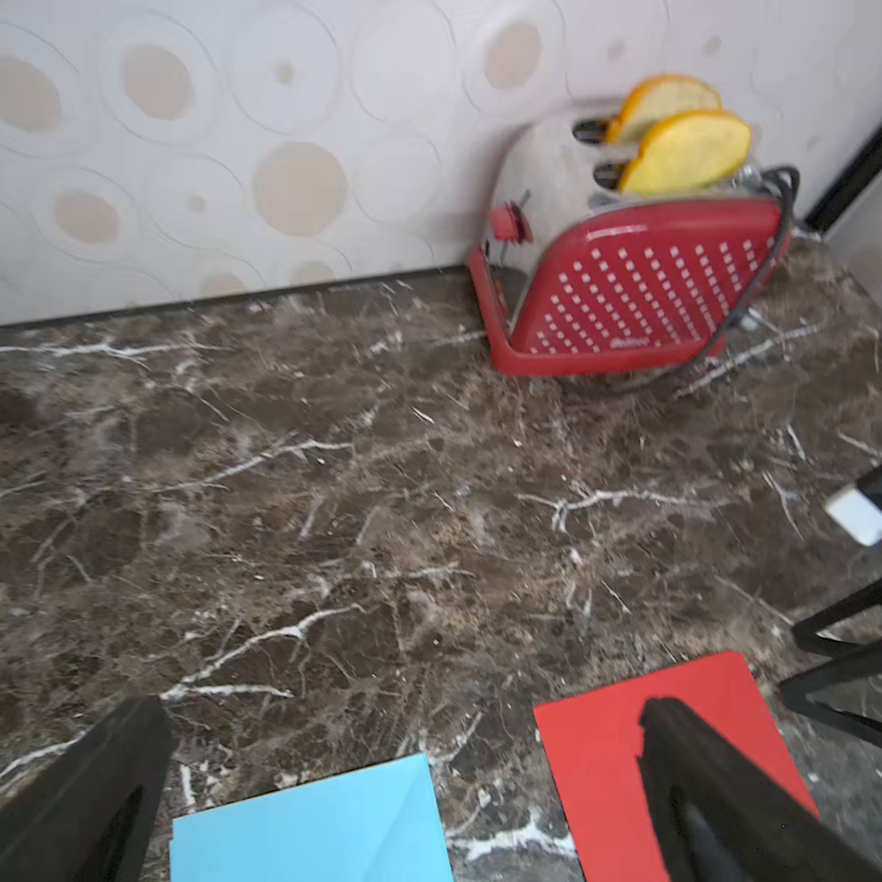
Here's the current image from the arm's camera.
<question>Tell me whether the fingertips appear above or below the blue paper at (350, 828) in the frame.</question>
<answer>Above.</answer>
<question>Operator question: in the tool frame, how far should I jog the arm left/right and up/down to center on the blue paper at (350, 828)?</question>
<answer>Left: 1.4 in, down: 12.1 in.</answer>
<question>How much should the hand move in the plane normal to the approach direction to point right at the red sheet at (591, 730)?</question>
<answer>Right: 5.9 in, down: 11.1 in.</answer>
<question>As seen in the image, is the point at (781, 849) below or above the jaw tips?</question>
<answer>Below.</answer>
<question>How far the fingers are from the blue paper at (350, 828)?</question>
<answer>13.4 in.</answer>
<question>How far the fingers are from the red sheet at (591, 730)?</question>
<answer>14.6 in.</answer>
